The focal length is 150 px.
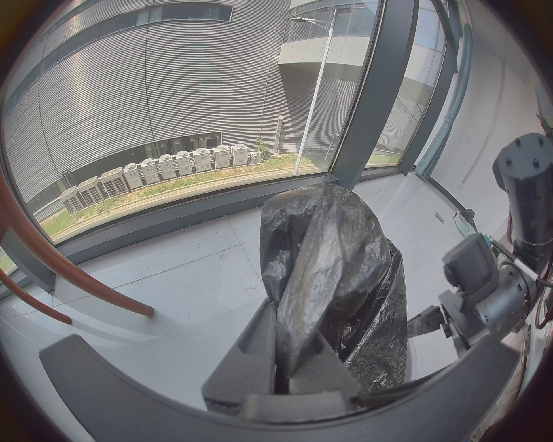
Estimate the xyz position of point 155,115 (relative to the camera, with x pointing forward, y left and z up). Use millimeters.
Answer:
(276, 323, 281)

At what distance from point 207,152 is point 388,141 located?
1458 mm

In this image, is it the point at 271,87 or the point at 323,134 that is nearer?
the point at 271,87

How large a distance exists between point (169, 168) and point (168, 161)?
25 mm

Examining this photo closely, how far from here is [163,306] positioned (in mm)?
292

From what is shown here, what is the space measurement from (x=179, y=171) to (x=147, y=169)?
101mm

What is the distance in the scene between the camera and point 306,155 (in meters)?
0.67

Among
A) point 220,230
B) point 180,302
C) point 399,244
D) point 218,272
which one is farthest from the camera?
point 399,244

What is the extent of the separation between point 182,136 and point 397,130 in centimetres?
165.9

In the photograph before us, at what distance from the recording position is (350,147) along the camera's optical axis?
0.68m

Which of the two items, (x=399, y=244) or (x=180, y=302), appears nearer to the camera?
(x=180, y=302)

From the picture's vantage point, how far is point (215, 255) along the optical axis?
1.395ft

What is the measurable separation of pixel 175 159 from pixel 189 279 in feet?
1.19

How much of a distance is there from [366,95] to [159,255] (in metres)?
1.05

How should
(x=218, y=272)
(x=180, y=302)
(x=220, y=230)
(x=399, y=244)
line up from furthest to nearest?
(x=399, y=244) > (x=220, y=230) > (x=218, y=272) > (x=180, y=302)

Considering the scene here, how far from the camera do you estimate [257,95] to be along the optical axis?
0.38 m

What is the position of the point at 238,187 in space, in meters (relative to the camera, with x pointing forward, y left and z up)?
(0.589, 0.153, 0.139)

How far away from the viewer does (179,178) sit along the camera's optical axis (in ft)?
1.43

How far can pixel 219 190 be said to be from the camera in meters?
0.55

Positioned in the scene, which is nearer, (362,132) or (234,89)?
(234,89)

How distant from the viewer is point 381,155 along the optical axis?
1.14 meters

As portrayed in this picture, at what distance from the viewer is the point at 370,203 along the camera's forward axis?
2.791ft

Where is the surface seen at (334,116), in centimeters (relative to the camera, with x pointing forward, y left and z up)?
(57.9, -26.9, 48.8)
